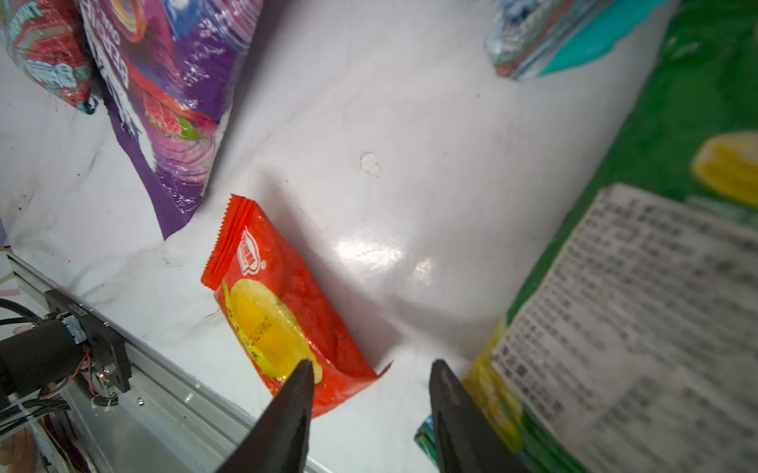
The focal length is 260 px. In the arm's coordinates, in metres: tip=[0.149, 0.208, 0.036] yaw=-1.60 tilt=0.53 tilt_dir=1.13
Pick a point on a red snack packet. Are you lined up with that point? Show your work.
Red snack packet: pixel (285, 322)
Where the gripper would land: (394, 331)
Error right in the image ≈ -0.040 m
Error up in the image ≈ 0.007 m
Image right, in the arm's axes = (cos(yaw), sin(yaw)) = (cos(-1.60), sin(-1.60)) = (-0.029, -1.000)
Image up, in the arm's axes = (-sin(yaw), cos(yaw)) = (1.000, -0.029)
Move = error right × image right + error up × image up = -0.040 × (-0.029, -1.000) + 0.007 × (1.000, -0.029) = (0.008, 0.040) m
Goal = tip + move = (0.149, 0.208) + (0.008, 0.040) = (0.157, 0.248) m
Length of the move = √(0.008² + 0.040²) = 0.041 m
Lined up (within 0.02 m)? 0.041 ≥ 0.02, so no
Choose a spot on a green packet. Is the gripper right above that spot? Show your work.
Green packet: pixel (643, 271)
Where the gripper would land: (394, 331)
Error right in the image ≈ 0.065 m
Error up in the image ≈ 0.050 m
Image right, in the arm's axes = (cos(yaw), sin(yaw)) = (cos(-1.60), sin(-1.60)) = (-0.029, -1.000)
Image up, in the arm's axes = (-sin(yaw), cos(yaw)) = (1.000, -0.029)
Move = error right × image right + error up × image up = 0.065 × (-0.029, -1.000) + 0.050 × (1.000, -0.029) = (0.048, -0.066) m
Goal = tip + move = (0.149, 0.208) + (0.048, -0.066) = (0.197, 0.142) m
Length of the move = √(0.048² + (-0.066)²) = 0.082 m
Lined up (within 0.02 m)? 0.082 ≥ 0.02, so no
